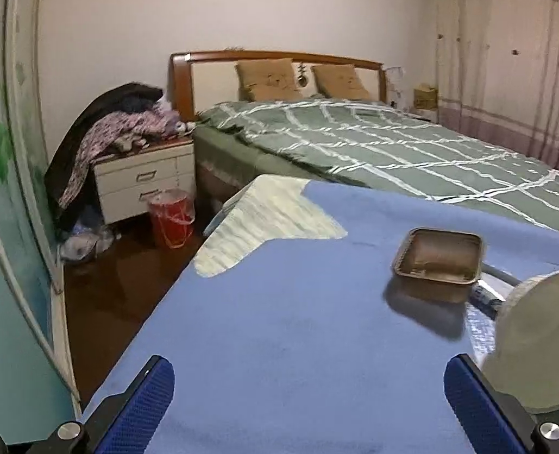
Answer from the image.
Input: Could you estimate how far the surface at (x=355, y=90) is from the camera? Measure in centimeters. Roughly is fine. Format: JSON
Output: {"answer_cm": 249}
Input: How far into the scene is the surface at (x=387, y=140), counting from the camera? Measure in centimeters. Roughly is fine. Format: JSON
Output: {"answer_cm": 167}
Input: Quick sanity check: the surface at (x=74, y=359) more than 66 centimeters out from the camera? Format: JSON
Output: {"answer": true}
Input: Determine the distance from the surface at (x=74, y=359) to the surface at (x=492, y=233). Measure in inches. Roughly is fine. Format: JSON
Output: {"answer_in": 55}
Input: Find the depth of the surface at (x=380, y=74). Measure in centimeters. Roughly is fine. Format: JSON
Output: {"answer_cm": 278}
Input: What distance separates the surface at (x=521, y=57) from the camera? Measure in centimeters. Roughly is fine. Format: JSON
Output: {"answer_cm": 213}
